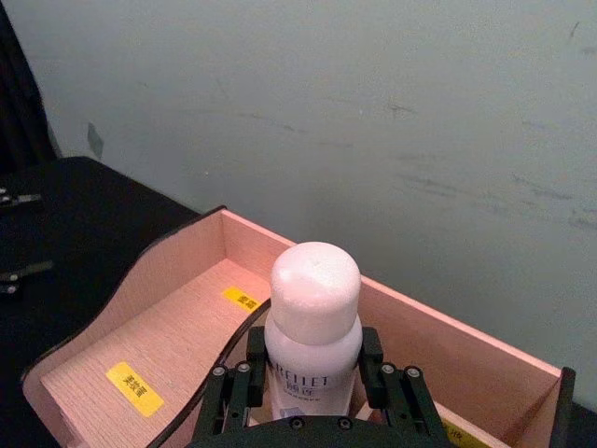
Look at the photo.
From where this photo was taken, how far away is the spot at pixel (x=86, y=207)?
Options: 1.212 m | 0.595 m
0.595 m
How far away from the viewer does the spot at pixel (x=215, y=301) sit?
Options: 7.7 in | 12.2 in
12.2 in
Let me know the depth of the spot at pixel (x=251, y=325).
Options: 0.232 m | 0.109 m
0.232 m
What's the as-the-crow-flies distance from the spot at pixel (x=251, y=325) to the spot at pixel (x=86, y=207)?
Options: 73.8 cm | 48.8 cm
48.8 cm
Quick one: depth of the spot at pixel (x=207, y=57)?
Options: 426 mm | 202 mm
426 mm
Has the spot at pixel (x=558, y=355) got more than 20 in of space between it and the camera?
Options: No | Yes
No
